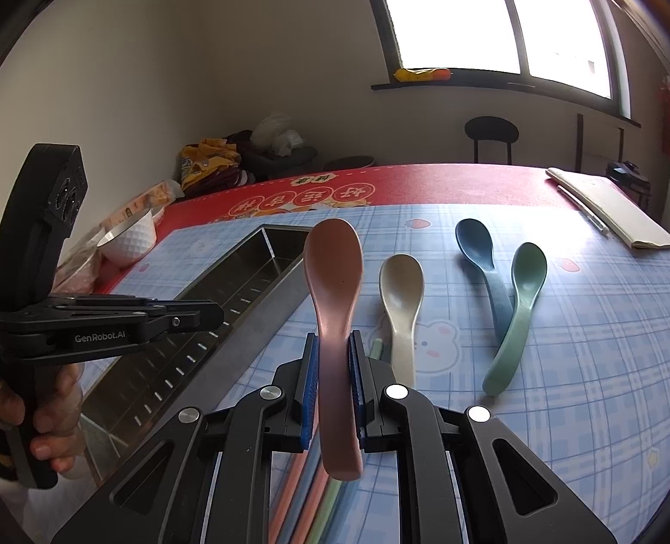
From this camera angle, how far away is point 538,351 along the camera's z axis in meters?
0.138

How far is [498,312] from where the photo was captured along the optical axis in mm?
157

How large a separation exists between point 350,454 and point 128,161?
1.078 m

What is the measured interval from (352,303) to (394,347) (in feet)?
0.141

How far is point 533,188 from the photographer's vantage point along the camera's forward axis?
331mm

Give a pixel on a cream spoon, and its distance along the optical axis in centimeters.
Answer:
(401, 294), 19.9 centimeters

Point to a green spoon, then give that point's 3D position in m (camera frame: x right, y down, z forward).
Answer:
(519, 307), at (0.128, 0.023, 0.149)

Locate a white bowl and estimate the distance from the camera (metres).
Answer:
(131, 238), 0.397 metres

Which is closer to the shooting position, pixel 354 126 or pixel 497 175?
pixel 497 175

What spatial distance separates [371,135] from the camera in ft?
3.624

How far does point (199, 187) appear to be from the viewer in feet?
2.576

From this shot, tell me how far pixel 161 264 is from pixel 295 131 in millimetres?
979

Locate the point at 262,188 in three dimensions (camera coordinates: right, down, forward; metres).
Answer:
(-0.164, -0.191, 0.571)

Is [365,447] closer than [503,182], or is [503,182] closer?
[365,447]

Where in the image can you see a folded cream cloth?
[612, 208]

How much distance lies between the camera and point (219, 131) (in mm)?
1133

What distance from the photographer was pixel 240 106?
1.131m

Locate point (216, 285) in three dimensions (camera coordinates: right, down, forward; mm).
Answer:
(-118, 12, 244)

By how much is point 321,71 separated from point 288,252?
1129 millimetres

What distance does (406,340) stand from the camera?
0.156m

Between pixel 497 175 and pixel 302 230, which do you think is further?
pixel 497 175

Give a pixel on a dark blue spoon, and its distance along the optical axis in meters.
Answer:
[479,255], 0.217 meters
